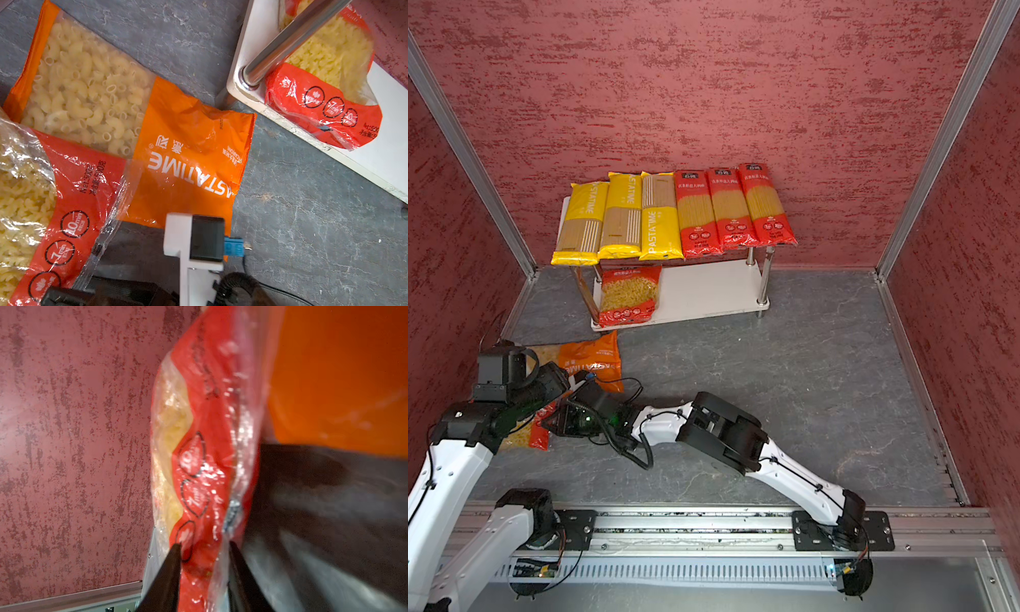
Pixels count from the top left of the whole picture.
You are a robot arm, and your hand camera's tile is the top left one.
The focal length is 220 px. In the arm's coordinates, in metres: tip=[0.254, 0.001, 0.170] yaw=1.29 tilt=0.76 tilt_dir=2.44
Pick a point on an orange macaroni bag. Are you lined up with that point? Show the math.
Orange macaroni bag: at (174, 138)
Spot straight below the gripper: (125, 259)
Error right in the picture ≈ 0.035 m
Error up in the picture ≈ 0.114 m
Picture right, in the arm's axes = (cos(yaw), sin(yaw)) = (cos(1.29), sin(1.29)) = (0.277, 0.961)
Picture up, in the arm's axes = (-sin(yaw), cos(yaw)) = (-0.961, 0.277)
Move = error right × picture right + error up × picture up = 0.035 × (0.277, 0.961) + 0.114 × (-0.961, 0.277) = (-0.100, 0.065) m
Target = tip + move = (0.254, 0.001) + (-0.100, 0.065) = (0.154, 0.066) m
Distance to move = √((-0.100)² + 0.065²) = 0.119 m
Lined up (within 0.02 m)? 0.119 ≥ 0.02, so no
